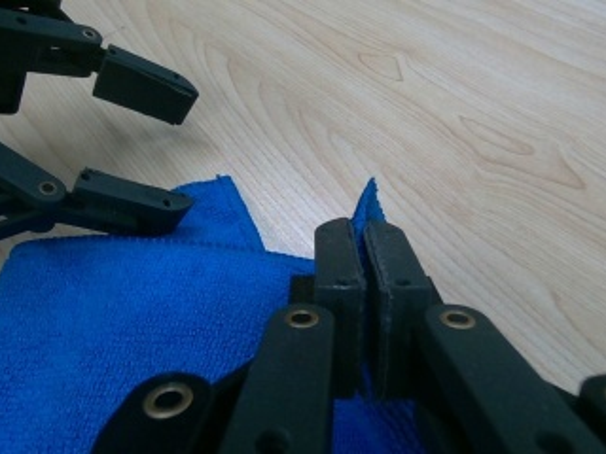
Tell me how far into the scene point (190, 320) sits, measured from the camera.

12.5 cm

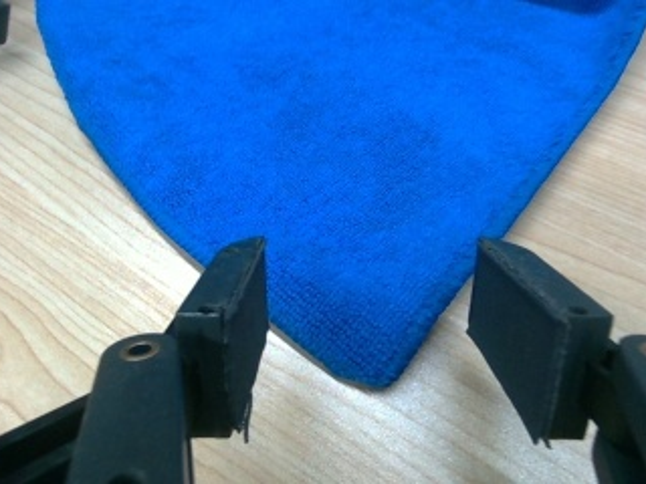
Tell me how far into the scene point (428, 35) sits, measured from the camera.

19.6 cm

